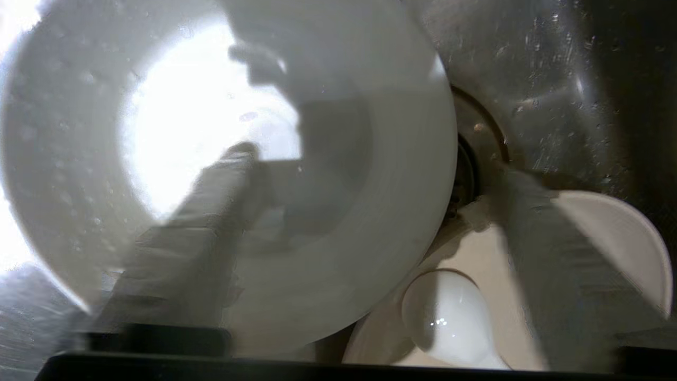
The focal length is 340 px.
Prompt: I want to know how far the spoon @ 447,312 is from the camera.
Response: Roughly 18.8 cm from the viewpoint.

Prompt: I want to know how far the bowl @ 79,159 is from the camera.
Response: Roughly 11.3 cm from the viewpoint.

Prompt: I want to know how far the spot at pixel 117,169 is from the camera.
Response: Roughly 12.6 cm from the viewpoint.

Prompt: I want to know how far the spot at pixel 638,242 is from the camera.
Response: Roughly 18.8 cm from the viewpoint.

